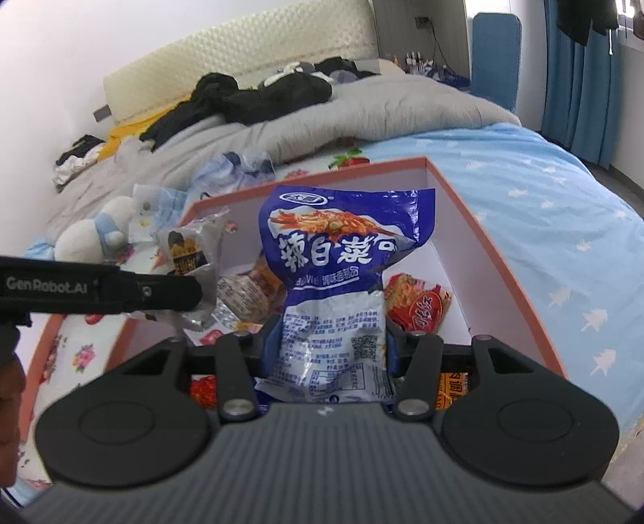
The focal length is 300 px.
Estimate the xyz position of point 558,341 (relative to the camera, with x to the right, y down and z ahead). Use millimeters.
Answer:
(234, 93, 224)

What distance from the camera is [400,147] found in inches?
24.09

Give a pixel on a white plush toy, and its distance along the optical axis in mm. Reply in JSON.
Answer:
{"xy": [93, 230], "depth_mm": 460}

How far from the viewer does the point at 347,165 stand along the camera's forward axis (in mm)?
595

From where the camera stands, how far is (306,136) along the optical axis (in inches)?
24.63

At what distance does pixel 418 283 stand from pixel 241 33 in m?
1.825

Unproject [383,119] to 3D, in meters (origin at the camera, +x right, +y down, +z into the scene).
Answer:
(0.129, -0.295, 0.631)

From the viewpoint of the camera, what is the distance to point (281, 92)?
2.405 ft

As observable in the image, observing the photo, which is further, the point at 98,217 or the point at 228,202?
the point at 98,217

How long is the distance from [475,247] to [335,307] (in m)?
0.157

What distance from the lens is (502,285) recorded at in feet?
0.597

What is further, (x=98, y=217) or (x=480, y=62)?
(x=480, y=62)

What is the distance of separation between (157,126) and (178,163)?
0.579 m

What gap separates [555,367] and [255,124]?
0.799 m

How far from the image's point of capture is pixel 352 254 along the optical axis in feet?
0.452

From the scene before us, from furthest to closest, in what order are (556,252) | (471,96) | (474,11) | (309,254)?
(474,11)
(471,96)
(556,252)
(309,254)

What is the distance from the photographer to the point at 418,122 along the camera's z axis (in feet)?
2.069

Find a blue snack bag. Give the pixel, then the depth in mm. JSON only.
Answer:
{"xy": [342, 282], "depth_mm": 133}

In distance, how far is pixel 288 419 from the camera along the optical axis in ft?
0.172

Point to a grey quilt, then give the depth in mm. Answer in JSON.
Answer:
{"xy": [362, 109], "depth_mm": 642}
